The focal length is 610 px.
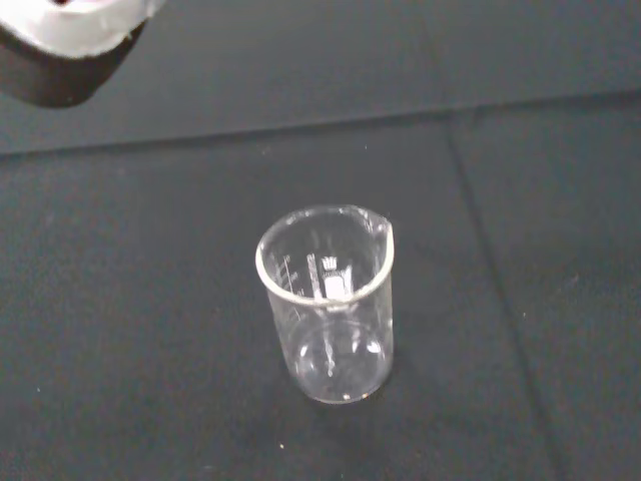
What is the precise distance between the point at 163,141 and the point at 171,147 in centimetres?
1.3

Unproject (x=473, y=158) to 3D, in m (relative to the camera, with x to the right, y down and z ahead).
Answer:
(0.118, -0.065, 0.483)

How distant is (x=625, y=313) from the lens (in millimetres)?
369

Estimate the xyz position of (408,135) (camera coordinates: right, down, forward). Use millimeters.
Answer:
(71, -89, 512)

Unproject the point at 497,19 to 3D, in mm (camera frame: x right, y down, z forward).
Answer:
(178, -229, 634)

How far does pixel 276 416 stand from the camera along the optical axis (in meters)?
0.344

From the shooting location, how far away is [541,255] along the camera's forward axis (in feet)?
1.336

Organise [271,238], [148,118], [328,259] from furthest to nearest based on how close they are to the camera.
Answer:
[148,118] → [328,259] → [271,238]

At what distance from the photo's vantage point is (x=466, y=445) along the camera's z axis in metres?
0.322

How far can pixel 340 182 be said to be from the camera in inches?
18.85

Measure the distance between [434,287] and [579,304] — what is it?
0.087m

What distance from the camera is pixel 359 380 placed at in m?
0.335

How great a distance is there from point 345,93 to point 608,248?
27.1 centimetres

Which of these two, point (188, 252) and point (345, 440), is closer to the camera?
point (345, 440)

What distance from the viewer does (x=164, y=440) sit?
341 millimetres

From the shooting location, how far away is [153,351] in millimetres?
384

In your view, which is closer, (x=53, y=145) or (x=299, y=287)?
(x=299, y=287)

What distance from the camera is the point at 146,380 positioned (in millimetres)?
369

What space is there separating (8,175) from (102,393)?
0.848 ft

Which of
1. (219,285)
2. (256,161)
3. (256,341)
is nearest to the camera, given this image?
(256,341)

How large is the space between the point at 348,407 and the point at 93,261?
0.221 m

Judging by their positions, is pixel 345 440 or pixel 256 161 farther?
pixel 256 161

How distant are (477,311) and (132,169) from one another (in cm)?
30.7
